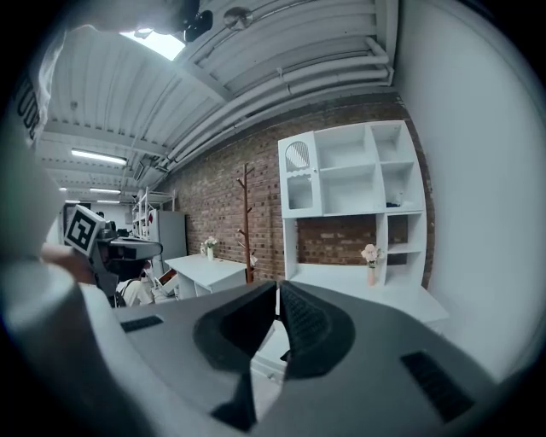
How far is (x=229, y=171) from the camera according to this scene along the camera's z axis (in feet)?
5.440

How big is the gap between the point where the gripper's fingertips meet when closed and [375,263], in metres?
0.945

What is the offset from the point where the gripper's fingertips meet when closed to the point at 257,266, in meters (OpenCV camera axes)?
(-0.220, 0.502, 1.345)

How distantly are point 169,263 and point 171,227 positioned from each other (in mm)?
734

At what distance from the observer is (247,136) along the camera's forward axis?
60.69 inches

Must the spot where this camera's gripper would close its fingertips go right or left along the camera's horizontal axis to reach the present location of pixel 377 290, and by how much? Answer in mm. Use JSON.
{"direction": "right", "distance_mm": 655}

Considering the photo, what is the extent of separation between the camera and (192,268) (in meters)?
1.294

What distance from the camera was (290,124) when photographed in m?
1.278

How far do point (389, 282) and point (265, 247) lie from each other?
1168 millimetres

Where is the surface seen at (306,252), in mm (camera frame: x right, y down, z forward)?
(286, 317, 1202)

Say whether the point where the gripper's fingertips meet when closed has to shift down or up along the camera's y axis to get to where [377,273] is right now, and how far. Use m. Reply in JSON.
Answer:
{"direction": "down", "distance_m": 0.327}

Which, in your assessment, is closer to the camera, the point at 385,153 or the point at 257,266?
the point at 385,153

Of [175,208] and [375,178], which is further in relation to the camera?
[175,208]

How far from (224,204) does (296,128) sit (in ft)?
4.251

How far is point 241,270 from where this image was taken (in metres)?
1.315

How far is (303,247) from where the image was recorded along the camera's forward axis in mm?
1215

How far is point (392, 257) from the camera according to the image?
0.843 metres

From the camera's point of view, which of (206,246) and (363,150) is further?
(206,246)

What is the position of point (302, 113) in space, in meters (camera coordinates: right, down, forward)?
(0.290, -1.188, 1.216)

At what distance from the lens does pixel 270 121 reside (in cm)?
139.3

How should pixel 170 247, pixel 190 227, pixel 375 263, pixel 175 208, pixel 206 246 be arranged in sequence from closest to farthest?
pixel 375 263, pixel 206 246, pixel 170 247, pixel 190 227, pixel 175 208

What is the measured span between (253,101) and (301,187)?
1189mm

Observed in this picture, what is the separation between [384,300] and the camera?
1.748 feet

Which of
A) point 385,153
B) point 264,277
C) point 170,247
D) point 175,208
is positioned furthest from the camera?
point 175,208

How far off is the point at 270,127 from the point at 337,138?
890mm

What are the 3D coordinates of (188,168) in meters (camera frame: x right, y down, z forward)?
(-1.786, -1.020, 2.224)

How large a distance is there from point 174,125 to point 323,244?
9.413 ft
